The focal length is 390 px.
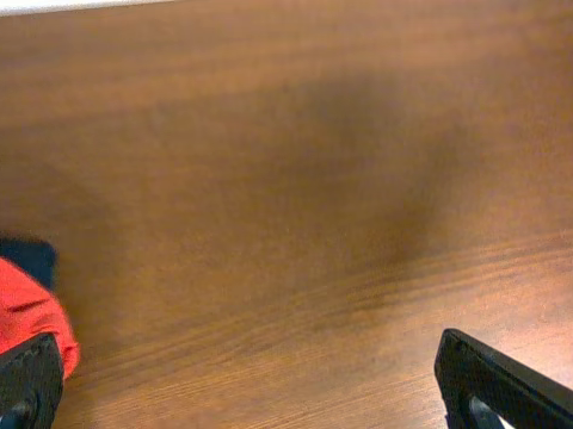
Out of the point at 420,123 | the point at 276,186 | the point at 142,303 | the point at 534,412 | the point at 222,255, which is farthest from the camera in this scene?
the point at 420,123

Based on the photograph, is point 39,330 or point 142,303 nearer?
point 39,330

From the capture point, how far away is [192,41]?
1.458ft

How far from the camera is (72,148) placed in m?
0.370

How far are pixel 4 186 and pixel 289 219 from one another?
27.7cm

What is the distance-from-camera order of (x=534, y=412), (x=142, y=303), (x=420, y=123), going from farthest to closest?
(x=420, y=123) → (x=142, y=303) → (x=534, y=412)

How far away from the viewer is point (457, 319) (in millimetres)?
401

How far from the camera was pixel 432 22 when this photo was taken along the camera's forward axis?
53.9cm

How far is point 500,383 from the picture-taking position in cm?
7.6

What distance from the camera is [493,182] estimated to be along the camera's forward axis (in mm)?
469

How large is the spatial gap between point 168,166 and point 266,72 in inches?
6.50

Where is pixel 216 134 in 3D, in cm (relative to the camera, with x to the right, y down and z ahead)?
(-7.6, -8.6, 41.1)

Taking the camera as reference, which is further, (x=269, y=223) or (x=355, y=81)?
(x=355, y=81)

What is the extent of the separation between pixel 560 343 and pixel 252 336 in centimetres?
31.8

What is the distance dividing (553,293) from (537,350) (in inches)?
2.65

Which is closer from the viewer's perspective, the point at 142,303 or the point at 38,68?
the point at 142,303

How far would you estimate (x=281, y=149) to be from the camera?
422mm

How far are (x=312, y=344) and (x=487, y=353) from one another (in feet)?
0.963

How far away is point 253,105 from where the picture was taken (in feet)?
1.421

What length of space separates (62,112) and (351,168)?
0.311m

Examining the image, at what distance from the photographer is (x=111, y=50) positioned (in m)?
0.416

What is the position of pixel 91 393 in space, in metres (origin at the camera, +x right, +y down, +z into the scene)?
(-0.161, 0.149, 0.304)

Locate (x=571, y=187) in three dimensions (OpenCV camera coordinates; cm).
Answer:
(33.9, -3.2, 49.3)
